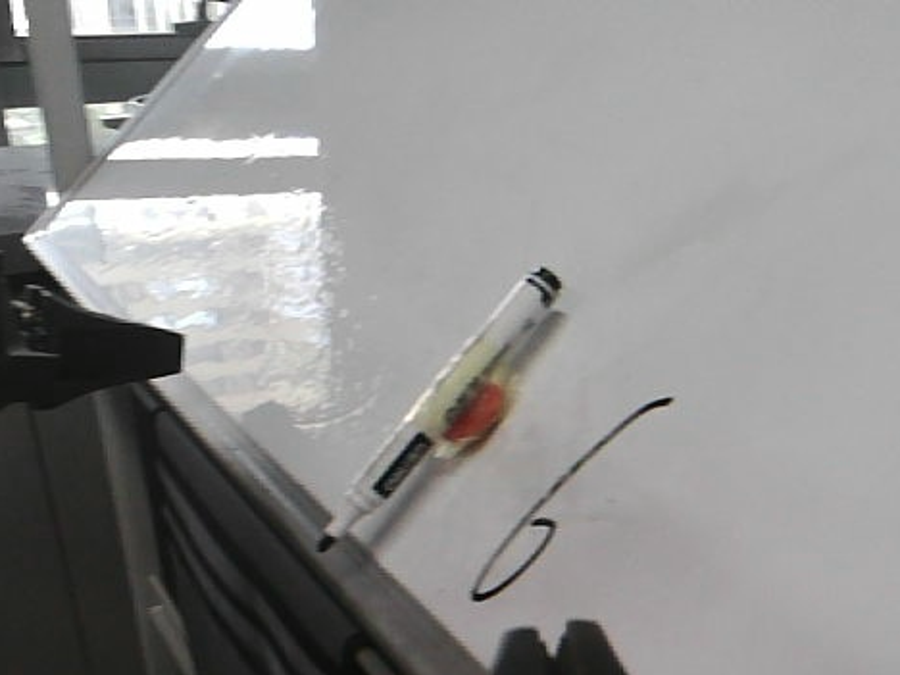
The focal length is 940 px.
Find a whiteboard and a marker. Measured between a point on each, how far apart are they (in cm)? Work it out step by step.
Whiteboard: at (850, 229), depth: about 32.3 cm
Marker: at (462, 404), depth: about 36.7 cm
Offset across the image: about 14.9 cm
Depth offset = 36.7 - 32.3 = 4.4 cm
Straight-line distance = sqrt(offset across the image^2 + depth offset^2) = sqrt(14.9^2 + 4.4^2) = 15.5 cm
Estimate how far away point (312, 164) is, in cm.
60.8
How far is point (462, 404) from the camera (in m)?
0.367
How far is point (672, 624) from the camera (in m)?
0.283
